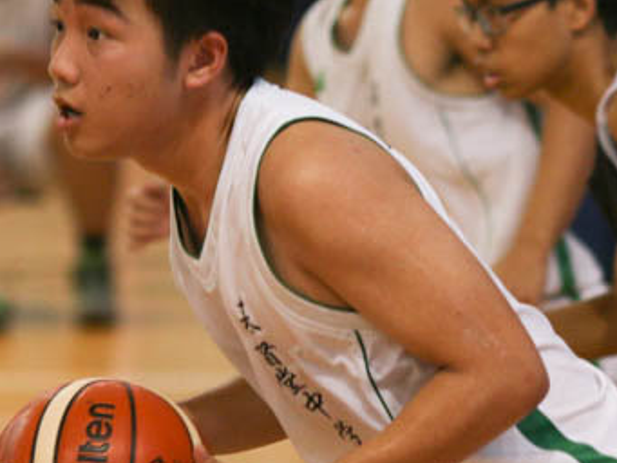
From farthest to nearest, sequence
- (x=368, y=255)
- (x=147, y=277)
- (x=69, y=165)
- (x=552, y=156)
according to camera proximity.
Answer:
1. (x=147, y=277)
2. (x=69, y=165)
3. (x=552, y=156)
4. (x=368, y=255)

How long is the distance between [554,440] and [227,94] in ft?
1.74

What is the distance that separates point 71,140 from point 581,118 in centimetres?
191

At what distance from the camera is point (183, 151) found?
3758mm

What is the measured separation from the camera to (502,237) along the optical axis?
6.10m

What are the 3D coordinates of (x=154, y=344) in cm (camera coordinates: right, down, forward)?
(-56, 41, 1253)

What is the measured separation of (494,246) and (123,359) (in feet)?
18.9

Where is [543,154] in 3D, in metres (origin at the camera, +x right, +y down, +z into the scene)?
(0.41, -0.13, 5.95)

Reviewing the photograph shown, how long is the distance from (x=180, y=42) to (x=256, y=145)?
0.16 meters

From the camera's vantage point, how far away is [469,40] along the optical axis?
578 centimetres

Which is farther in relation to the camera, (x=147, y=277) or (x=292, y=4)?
(x=147, y=277)

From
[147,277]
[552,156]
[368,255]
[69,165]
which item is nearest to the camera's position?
[368,255]

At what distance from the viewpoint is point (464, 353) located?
11.2 ft

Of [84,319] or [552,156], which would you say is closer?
[552,156]

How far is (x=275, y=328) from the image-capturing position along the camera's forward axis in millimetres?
3644

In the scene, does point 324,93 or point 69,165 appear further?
point 69,165

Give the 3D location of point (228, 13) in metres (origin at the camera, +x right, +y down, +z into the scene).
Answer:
(-0.09, -0.24, 3.70)

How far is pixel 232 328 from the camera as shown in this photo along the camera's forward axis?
392cm

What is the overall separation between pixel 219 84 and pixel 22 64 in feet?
29.9

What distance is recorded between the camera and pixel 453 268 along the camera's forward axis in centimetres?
341

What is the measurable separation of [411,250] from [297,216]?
0.13 m

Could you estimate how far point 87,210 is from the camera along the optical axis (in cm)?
1297

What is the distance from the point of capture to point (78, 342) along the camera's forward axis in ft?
40.8
